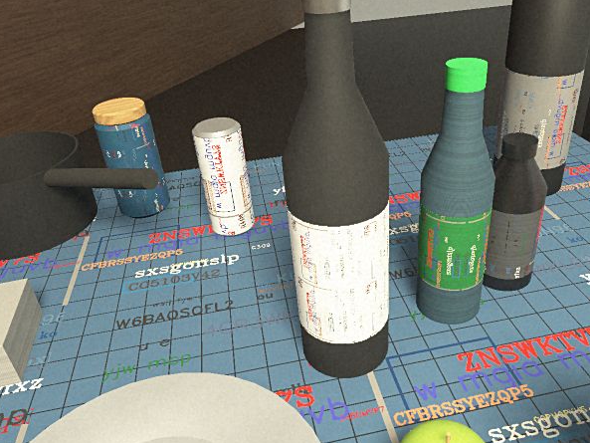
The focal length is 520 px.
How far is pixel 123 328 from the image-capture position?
0.514 m

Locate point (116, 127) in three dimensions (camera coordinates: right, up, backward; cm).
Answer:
(-20.7, 11.0, -62.1)

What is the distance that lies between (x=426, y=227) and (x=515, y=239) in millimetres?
99

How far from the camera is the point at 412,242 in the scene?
588 millimetres

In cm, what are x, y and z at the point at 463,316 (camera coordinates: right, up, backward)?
(15.4, -8.6, -46.9)

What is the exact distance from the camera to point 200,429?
1.312 ft

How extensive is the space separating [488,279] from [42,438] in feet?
1.331

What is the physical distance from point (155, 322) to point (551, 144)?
48.9cm

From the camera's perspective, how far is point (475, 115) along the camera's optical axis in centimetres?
38.3

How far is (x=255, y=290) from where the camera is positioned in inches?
21.38

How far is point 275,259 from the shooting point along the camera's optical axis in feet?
1.921

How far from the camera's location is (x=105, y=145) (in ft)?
2.083

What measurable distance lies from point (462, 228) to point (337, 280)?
0.385ft

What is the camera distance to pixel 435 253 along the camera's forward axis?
0.440 metres

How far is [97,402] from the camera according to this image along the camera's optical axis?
422 millimetres

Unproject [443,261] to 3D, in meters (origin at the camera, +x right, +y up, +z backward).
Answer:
(0.127, -0.034, -0.439)
